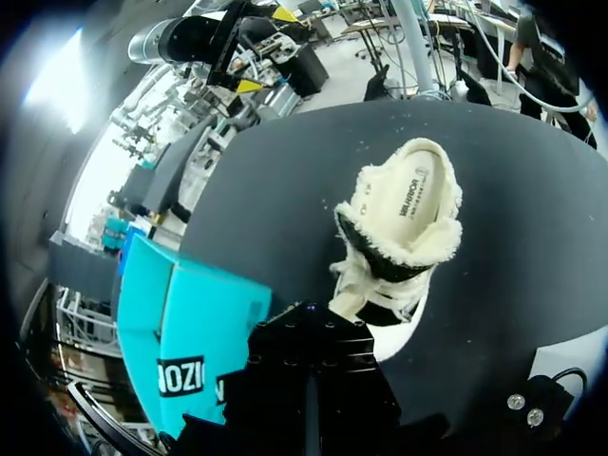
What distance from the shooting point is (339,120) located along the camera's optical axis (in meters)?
0.363

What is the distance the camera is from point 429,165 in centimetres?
20.6

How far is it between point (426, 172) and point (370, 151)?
4.49 inches

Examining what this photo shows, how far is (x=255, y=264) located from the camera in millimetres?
329

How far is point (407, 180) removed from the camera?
0.216m

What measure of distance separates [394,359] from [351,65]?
2822mm

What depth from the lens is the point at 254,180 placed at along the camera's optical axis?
424 millimetres

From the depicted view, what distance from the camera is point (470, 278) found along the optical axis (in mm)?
168

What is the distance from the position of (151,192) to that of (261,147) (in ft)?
4.467

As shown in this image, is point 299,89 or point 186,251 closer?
point 186,251

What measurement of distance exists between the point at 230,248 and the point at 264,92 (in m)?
1.887

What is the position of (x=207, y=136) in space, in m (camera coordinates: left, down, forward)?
(0.651, -0.621, 1.057)

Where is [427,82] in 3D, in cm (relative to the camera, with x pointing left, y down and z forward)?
(-61.5, -78.7, 68.1)

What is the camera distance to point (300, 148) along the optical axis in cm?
38.5

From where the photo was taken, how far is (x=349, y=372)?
0.062 meters

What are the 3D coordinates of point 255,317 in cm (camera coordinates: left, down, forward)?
(7.6, 11.7, 25.5)

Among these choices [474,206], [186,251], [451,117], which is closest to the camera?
[474,206]

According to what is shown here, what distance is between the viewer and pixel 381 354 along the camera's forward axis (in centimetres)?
15.4

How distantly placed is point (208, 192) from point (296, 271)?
411 millimetres

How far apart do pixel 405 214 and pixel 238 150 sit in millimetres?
503

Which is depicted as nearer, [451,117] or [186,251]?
[451,117]

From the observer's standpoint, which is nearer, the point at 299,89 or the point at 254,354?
the point at 254,354

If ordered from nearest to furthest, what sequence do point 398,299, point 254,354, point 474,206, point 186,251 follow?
point 254,354, point 398,299, point 474,206, point 186,251
